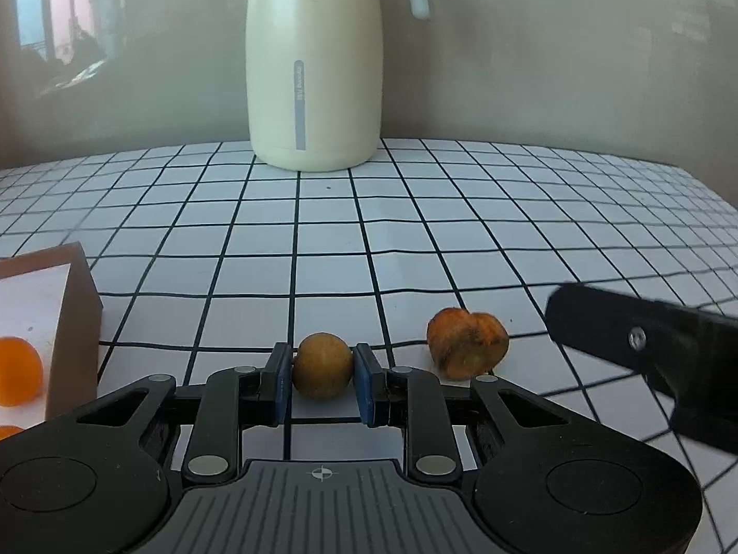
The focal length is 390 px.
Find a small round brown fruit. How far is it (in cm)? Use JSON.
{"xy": [321, 372], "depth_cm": 13.5}
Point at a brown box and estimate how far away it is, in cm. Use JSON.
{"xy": [73, 331], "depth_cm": 14.2}
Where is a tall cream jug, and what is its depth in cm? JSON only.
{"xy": [314, 57], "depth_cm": 29.6}
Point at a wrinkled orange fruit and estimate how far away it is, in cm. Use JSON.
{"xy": [468, 348], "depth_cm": 14.9}
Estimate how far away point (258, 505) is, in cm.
5.1
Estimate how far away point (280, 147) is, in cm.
34.6
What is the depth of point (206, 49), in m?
0.407
